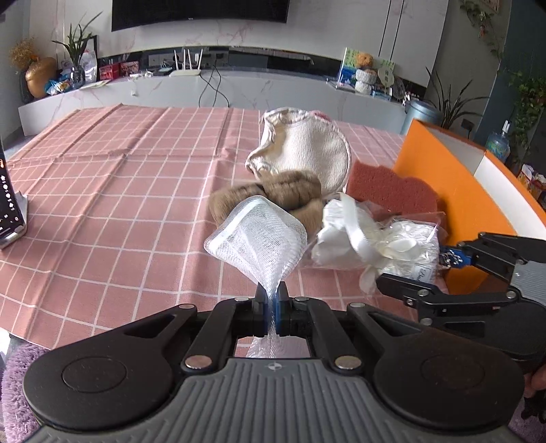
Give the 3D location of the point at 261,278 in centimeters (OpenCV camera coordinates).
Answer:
(-0.7, 2.7, 13.5)

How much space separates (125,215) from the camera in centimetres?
28.7

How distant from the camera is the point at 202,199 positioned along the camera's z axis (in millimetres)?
321

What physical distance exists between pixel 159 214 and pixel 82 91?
181.7 centimetres

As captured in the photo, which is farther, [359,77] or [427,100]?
[427,100]

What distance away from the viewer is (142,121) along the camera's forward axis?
50.7 centimetres

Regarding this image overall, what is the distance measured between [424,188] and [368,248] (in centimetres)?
16.6

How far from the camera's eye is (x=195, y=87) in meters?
1.365

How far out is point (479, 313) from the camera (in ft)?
0.358

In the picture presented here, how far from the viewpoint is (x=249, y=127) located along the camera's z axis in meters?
0.507

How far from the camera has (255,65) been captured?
1.512m

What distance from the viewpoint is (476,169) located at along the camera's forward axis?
41.4 cm

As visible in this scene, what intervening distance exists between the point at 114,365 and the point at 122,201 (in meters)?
0.311

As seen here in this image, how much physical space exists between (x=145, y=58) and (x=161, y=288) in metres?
1.923

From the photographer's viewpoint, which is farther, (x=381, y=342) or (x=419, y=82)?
(x=419, y=82)

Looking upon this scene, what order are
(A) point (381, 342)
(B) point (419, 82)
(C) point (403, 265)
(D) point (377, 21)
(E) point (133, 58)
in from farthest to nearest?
(B) point (419, 82) > (E) point (133, 58) > (D) point (377, 21) > (C) point (403, 265) > (A) point (381, 342)

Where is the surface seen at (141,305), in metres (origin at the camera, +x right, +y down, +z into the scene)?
(-0.124, 0.073, 0.207)

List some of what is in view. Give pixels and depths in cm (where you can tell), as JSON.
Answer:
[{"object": "orange box", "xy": [440, 191], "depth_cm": 28.8}, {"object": "cream quilted pouch", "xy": [307, 150], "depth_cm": 33.9}, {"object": "white mesh bag", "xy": [256, 235]}]
